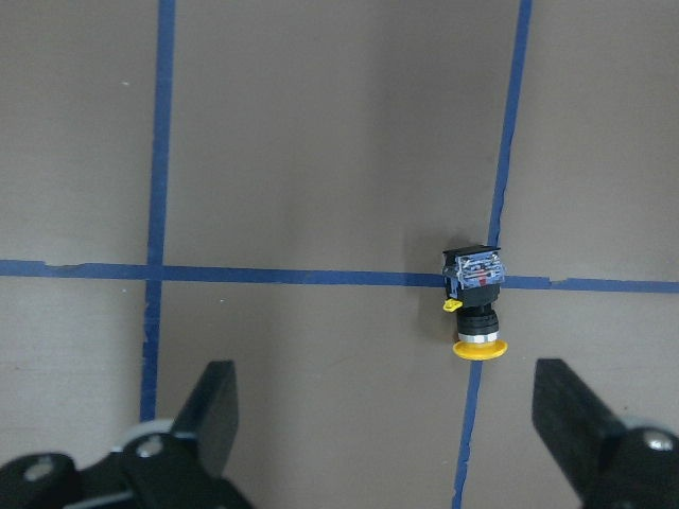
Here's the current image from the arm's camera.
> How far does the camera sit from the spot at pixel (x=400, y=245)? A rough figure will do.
14 in or so.
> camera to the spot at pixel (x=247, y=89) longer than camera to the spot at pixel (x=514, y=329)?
No
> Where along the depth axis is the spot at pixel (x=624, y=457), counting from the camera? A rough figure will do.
The depth is 4 in.
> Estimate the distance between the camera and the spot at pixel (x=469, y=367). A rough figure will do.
15 in from the camera.
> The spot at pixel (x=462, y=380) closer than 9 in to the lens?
No
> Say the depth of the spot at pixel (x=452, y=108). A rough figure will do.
Around 14 in.
